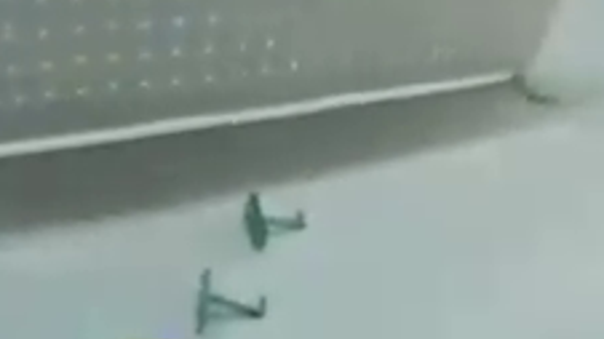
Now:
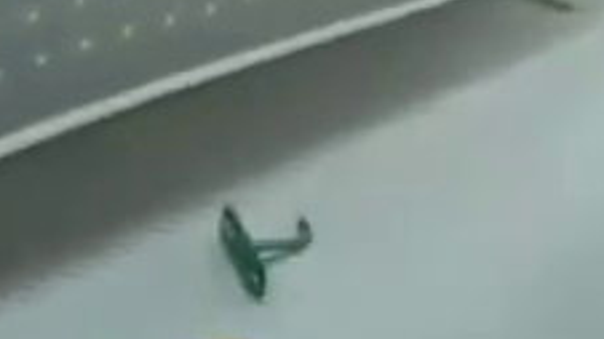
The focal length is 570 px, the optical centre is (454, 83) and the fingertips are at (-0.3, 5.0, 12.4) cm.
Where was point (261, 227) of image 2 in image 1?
[269, 213]
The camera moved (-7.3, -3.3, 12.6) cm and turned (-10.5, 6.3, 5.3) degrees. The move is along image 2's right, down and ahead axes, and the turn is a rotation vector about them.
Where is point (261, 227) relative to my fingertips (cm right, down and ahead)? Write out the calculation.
Match in image 1: (269, 213)
Lens distortion: significant, but it mostly cancels in the depth
Without the rotation = (269, 213) rotated by (10.5, -6.3, -5.3) degrees = (211, 129)
Shift in y = 129 - 227 = -98 px
Pixels from centre = 129 - 83 = 46 px
Depth = (focal length × move down - pixels from centre × move ahead) / shift = (570 × (-3.3) - 46 × 12.6) / (-98) = (-1881 - 579.6) / (-98) = -2460.6 / (-98) = 25.1 cm
Right of the camera ≈ -9.1 cm
Down from the camera ≈ 6.7 cm
Offset = (right, down, depth) - fingertips = (-9.1, 6.7, 25.1) - (-0.3, 5.0, 12.4) = (-8.8, 1.7, 12.7) cm
Between the fingers? no
